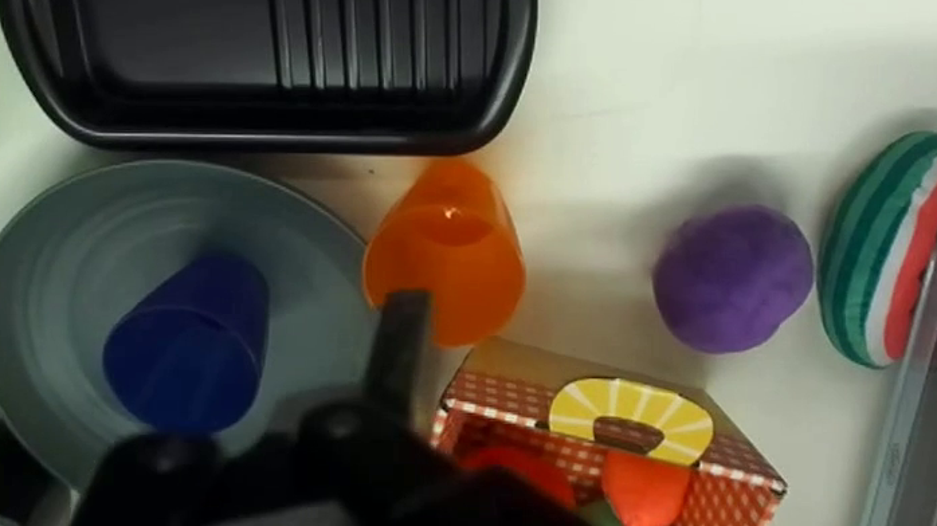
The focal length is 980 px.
<question>A point further along the ray from the blue cup located at (191, 345) past the orange cup located at (450, 258) lies on which side of the orange cup located at (450, 258), left or right?</question>
<answer>right</answer>
<question>Within the frame, could more equal-width items be lined up side by side to the right of the blue cup located at (191, 345) than to its left?</question>
<answer>yes</answer>
<question>Which side of centre, left or right, is the only one the part of the plate located at (59, 277) is present in?</question>
<answer>left</answer>
<question>Which of the orange cup located at (450, 258) or the blue cup located at (191, 345) sits with a smaller gap to the image's upper border?</question>
<answer>the orange cup</answer>
